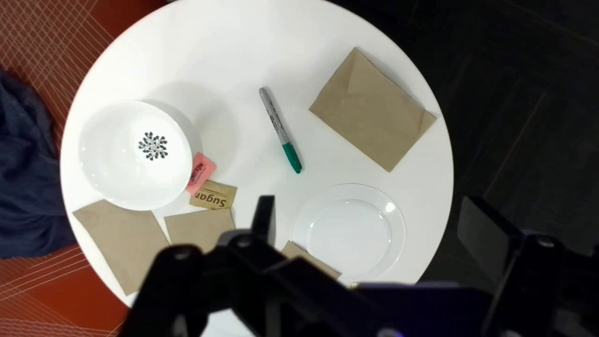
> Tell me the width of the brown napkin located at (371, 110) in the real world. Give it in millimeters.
About 107 mm
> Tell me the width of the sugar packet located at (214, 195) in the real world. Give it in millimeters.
About 57 mm
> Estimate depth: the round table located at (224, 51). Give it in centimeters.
About 47.5 cm
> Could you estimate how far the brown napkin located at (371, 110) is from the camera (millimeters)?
About 502 mm
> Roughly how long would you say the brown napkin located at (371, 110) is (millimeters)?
About 163 mm
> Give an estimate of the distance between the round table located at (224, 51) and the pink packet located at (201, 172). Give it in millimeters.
About 180 mm
